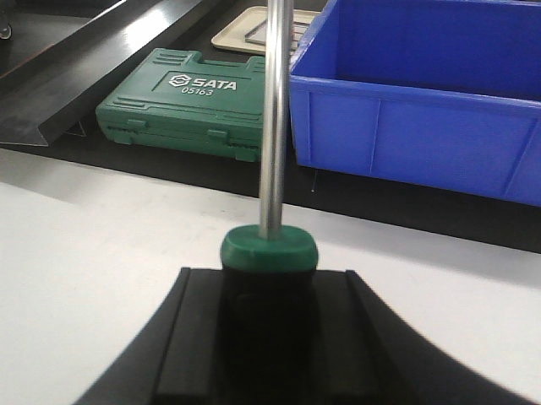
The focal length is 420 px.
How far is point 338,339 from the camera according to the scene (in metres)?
0.09

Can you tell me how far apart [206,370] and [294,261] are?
3.7 cm

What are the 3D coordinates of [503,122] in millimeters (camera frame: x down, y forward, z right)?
(-83, 543, 299)

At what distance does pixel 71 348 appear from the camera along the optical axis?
0.55 meters

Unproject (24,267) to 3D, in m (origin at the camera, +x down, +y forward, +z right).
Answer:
(0.125, 0.649, -0.377)

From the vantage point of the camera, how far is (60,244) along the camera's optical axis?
679 millimetres

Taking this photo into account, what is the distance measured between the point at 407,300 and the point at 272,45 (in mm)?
526

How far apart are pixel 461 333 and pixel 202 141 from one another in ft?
1.62

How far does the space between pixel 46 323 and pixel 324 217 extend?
43.1 cm

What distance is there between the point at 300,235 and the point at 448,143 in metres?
0.54

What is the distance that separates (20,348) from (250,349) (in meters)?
0.57

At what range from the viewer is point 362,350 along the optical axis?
87 millimetres

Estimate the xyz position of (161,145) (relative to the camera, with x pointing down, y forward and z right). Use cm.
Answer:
(-7.6, 77.1, -19.8)

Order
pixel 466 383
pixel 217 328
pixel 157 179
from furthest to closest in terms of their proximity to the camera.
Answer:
pixel 157 179
pixel 217 328
pixel 466 383

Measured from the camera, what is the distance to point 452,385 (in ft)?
0.23

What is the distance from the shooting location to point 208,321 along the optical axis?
9.2 centimetres

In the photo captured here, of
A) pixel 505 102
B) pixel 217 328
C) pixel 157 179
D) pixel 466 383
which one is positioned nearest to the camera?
pixel 466 383

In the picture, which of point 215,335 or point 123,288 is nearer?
point 215,335

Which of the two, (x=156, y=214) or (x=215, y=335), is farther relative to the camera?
(x=156, y=214)

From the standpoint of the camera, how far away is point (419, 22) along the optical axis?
0.80m

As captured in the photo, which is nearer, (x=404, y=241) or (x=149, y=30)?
(x=404, y=241)

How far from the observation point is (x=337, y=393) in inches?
2.94

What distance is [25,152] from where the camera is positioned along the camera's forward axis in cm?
87.0
